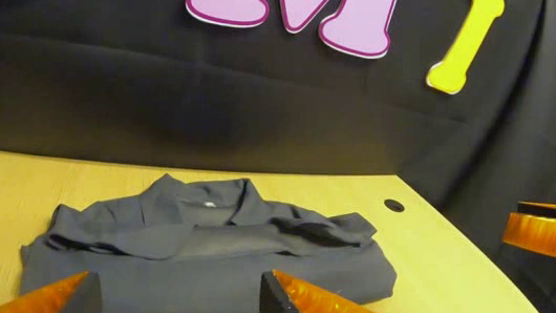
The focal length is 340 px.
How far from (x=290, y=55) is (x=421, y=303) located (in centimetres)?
51.1

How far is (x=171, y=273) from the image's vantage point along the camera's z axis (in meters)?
0.374

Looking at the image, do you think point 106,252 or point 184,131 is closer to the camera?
point 106,252

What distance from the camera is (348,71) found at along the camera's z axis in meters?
0.551

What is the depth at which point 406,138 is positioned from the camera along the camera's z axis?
0.741 metres

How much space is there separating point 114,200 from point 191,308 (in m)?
0.245

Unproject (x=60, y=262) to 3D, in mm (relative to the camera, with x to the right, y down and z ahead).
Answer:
(-232, 144, 302)

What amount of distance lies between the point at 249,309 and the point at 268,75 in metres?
0.374

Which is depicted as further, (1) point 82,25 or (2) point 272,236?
(2) point 272,236

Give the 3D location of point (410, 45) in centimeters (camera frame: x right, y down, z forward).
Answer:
(25.8, -21.7, 55.9)

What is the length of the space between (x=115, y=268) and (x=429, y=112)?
69.2cm

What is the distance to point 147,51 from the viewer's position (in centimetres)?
40.8

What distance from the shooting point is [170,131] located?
1.750ft

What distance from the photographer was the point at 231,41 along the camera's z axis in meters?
0.442

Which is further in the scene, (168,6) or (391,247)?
(391,247)

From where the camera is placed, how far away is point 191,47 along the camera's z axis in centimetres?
42.8

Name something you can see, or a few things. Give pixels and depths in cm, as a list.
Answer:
- folded garment (206,252): 43.5 cm

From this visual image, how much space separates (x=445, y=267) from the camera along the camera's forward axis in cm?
59.8
